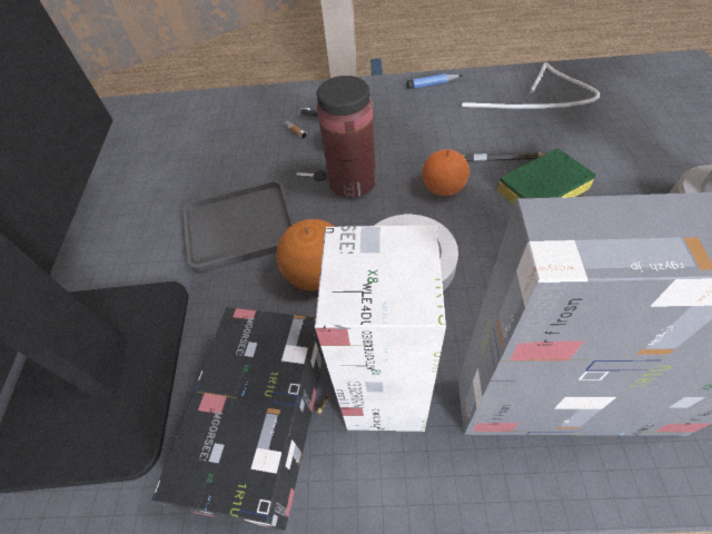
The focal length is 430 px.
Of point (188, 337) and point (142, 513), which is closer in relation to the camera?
point (142, 513)

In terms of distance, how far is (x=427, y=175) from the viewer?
1.834ft

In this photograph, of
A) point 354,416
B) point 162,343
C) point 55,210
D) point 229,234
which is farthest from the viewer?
point 229,234

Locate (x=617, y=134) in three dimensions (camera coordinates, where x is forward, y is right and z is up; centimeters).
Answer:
(63.5, 38.3, 19.4)

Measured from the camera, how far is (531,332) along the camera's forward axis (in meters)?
0.237

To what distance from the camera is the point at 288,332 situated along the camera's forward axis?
40.9 cm

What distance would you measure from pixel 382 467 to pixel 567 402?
17.3cm

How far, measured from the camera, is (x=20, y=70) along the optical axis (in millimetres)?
396

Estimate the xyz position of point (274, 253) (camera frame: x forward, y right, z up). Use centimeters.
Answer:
(55.2, -10.4, 1.8)

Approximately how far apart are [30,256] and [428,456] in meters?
0.400

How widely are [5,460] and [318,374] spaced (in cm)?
30.8

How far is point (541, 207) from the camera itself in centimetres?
22.2

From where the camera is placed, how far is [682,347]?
24.8 centimetres

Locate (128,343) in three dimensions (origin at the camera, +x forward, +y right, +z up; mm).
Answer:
(480, -251, -84)

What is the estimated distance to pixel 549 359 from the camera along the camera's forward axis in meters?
0.266

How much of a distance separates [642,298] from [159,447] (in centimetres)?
41.5

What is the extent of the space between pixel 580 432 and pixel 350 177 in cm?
37.7

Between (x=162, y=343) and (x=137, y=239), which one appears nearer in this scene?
(x=162, y=343)

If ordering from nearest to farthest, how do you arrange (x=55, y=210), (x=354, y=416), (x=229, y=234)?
(x=354, y=416) < (x=55, y=210) < (x=229, y=234)

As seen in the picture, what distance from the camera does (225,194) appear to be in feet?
1.977

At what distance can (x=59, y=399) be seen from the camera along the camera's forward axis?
1.466ft

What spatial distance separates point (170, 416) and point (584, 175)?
0.562 m

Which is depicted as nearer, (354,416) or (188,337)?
(354,416)
